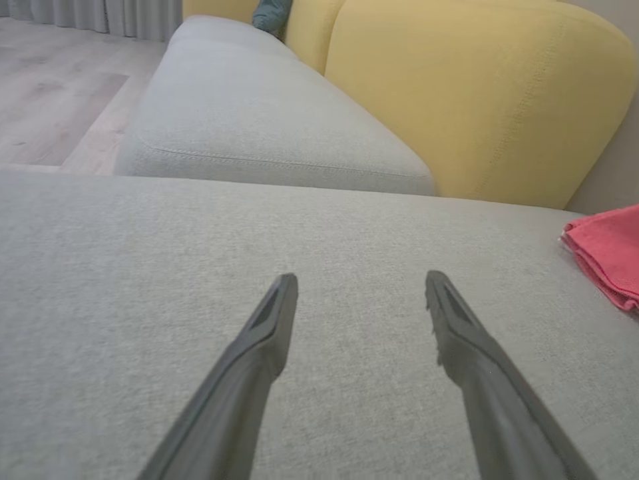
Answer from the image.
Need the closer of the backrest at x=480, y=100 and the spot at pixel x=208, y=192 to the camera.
Looks like the spot at pixel x=208, y=192.
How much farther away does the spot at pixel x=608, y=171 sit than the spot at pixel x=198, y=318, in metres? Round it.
Depth difference is 0.44 meters.
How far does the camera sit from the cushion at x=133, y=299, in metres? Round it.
It's about 0.20 meters away.
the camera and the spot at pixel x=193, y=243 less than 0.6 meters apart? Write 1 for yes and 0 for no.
1
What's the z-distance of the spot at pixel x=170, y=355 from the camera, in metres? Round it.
0.17 meters or so.
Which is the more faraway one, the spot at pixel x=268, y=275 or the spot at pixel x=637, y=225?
The spot at pixel x=637, y=225, by depth.
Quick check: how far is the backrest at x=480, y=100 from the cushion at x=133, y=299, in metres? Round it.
About 0.65 meters, straight-line.
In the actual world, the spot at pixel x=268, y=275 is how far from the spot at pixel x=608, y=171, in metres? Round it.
0.79 meters
